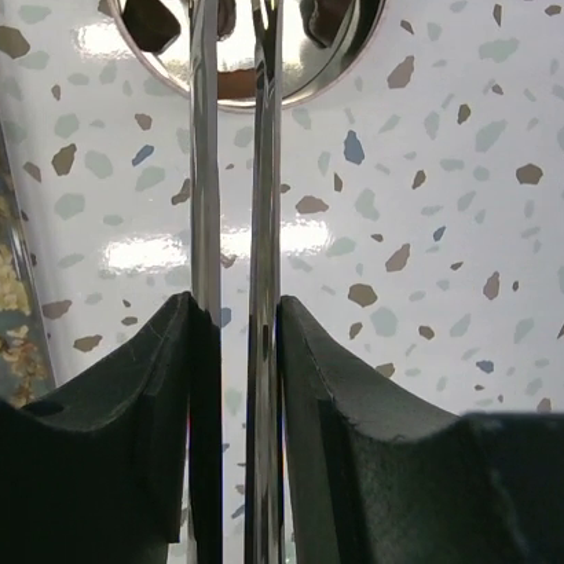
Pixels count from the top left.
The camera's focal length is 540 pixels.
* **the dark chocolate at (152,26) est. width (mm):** 31
